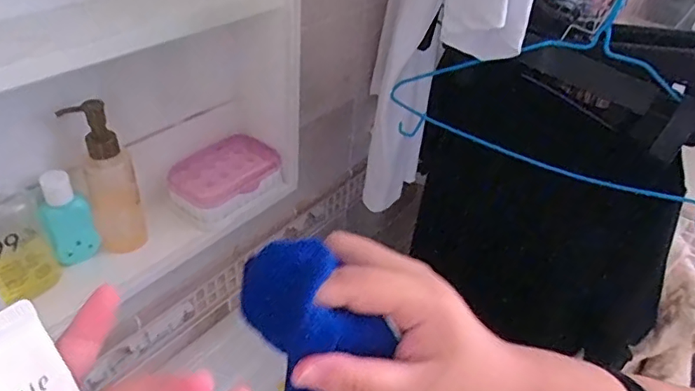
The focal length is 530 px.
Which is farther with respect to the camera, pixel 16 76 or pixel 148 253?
pixel 148 253

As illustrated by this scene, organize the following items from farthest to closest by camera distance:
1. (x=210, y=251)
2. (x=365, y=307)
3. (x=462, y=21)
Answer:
(x=210, y=251), (x=462, y=21), (x=365, y=307)

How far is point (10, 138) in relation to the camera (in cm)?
45.2

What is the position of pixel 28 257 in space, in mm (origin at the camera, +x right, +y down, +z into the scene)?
(-275, 53, 453)

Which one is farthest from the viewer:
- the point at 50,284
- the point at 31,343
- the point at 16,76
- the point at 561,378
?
the point at 50,284

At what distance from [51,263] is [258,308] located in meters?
0.323

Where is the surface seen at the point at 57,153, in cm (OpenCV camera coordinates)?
(-26.0, -3.7, 47.2)

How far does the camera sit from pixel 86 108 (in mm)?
454

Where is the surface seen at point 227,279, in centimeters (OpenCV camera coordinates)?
(-18.3, 12.9, 80.1)

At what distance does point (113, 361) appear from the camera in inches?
26.79

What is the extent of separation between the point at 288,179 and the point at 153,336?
0.300 meters

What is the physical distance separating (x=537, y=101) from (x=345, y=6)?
1.048 ft

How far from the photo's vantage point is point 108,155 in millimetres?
485

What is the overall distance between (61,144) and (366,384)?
1.223ft

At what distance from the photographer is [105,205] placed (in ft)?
1.666

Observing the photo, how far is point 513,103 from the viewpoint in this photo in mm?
626

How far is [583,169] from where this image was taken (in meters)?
0.634

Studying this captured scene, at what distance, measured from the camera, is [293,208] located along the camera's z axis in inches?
35.26

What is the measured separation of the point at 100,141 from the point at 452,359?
368mm

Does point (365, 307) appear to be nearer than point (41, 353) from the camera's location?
No

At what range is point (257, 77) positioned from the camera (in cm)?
59.8

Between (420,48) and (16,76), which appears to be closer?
(16,76)

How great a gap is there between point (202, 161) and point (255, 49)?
0.449 ft
